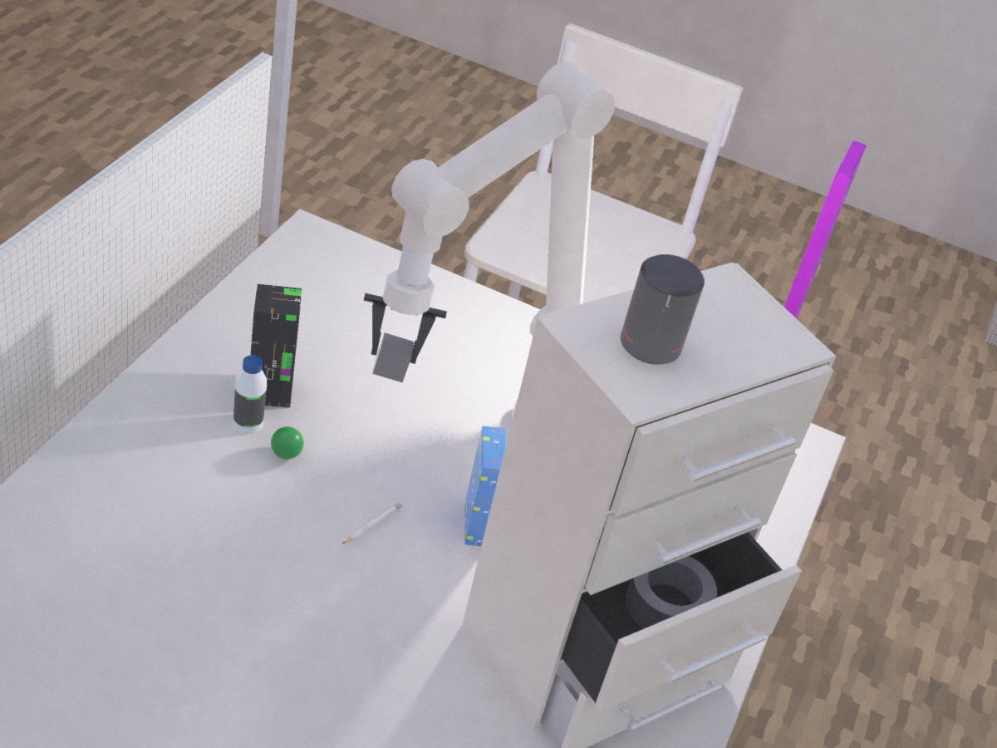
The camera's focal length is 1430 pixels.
<question>Looking from the camera, how much further away is the cube at pixel (393, 357) than the can at pixel (661, 308)?</question>
<answer>0.44 m</answer>
<question>Looking from the camera, how much further away is the box at pixel (277, 339) than point (803, 380)?</question>
<answer>0.54 m</answer>
<question>Looking from the camera, how much further away is point (183, 305) than the bottle at pixel (249, 396)?</question>
<answer>0.43 m</answer>
<question>Can you estimate how far the cube at pixel (393, 357) is from the bottle at pixel (249, 396)?</question>
<answer>0.31 m</answer>
<question>Not the pixel distance, the real one: how far is the box at pixel (277, 339) from the can at pixel (661, 308)?</question>
<answer>0.83 m</answer>
